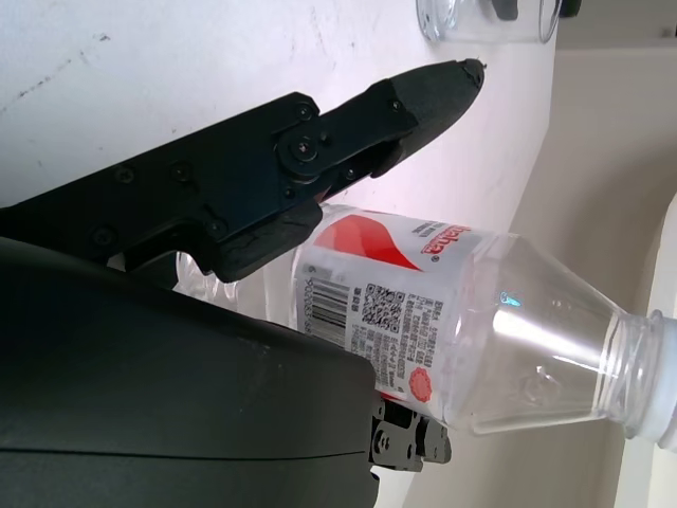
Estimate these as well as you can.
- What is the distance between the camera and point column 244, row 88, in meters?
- Around 0.170 meters.
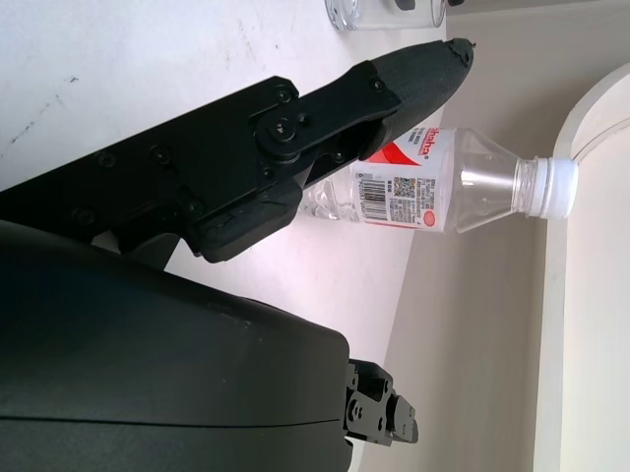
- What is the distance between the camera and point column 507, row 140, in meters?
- Around 1.037 meters.
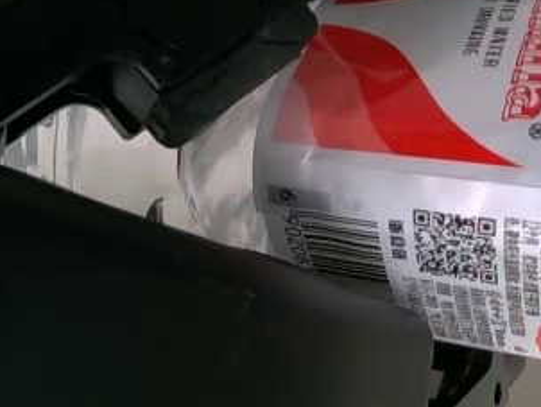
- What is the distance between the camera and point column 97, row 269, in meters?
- Around 0.061 meters.
